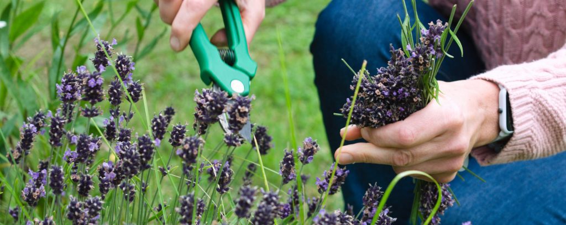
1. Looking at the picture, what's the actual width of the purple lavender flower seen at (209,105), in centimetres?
2.7 cm
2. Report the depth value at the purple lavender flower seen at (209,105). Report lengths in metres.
0.703 m
